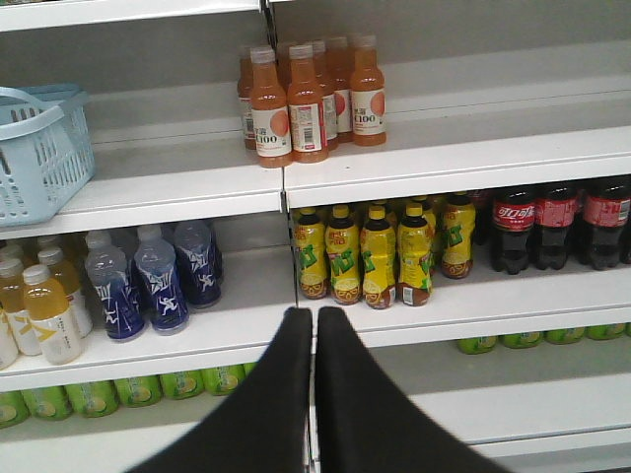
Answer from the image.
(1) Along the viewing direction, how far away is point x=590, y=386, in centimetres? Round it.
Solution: 106 cm
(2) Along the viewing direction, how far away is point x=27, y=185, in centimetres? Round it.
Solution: 69 cm
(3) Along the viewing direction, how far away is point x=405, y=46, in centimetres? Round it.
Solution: 102 cm
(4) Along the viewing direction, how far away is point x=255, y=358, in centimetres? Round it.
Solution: 90 cm
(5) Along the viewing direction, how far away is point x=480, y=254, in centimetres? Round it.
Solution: 108 cm
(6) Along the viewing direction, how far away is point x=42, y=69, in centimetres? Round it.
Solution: 100 cm
